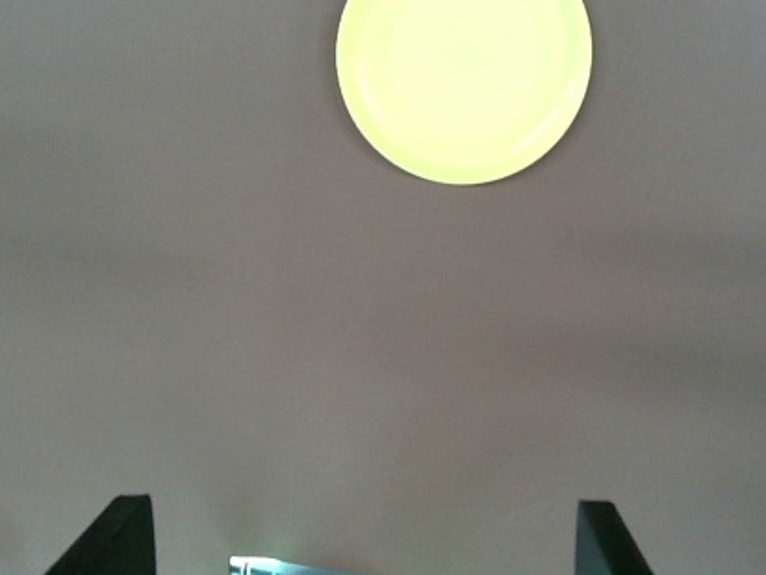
Viewed through the wrist-mounted camera, the yellow plate at [462, 36] is displaced vertically from the gripper's boresight by 17.9 centimeters up.
Only counting the approach direction, the yellow plate at [462, 36] is forward of the fingertip plane by 38.7 centimeters.
Centering the tool tip on the yellow plate at [462, 36] calls for a sideways translation of 4.6 centimeters to the right.
